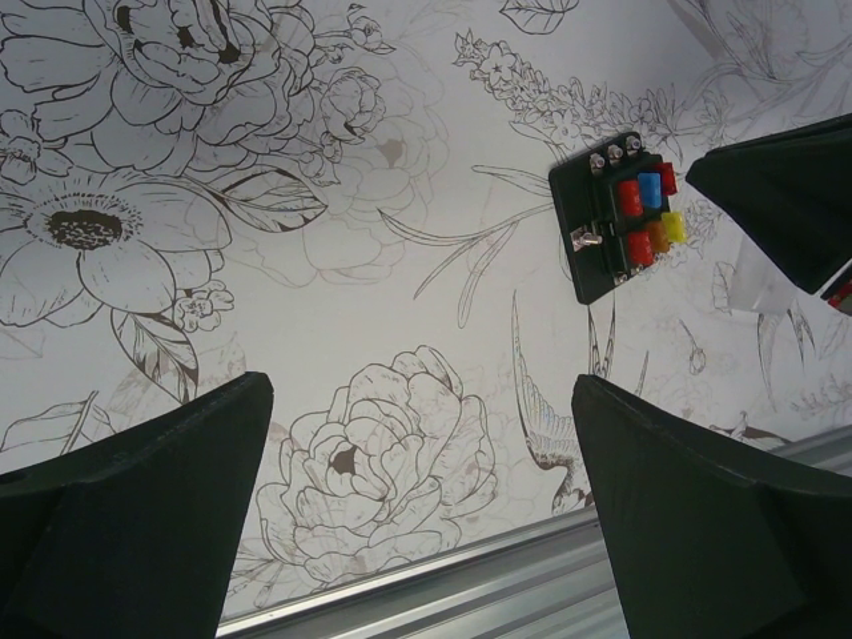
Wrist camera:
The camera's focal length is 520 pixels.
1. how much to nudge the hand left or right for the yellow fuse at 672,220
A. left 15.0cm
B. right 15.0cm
B
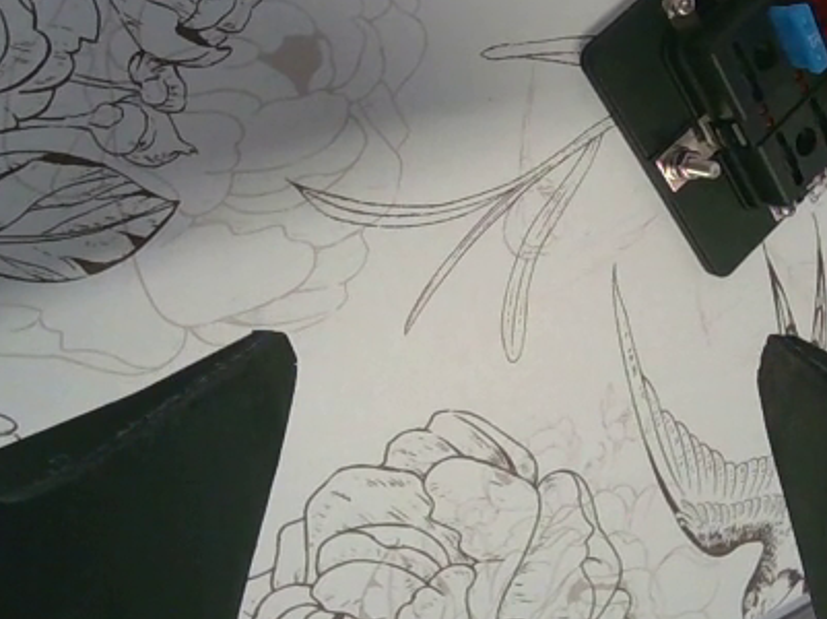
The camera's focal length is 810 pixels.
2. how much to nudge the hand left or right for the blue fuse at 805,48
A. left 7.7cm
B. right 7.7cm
B
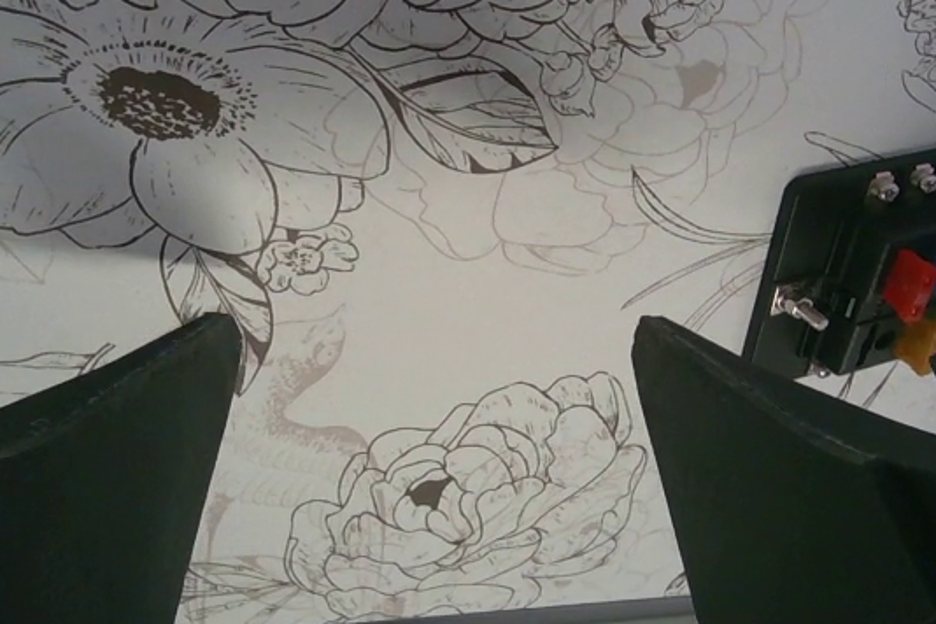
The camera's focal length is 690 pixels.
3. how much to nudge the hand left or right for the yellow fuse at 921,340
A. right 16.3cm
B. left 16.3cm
A
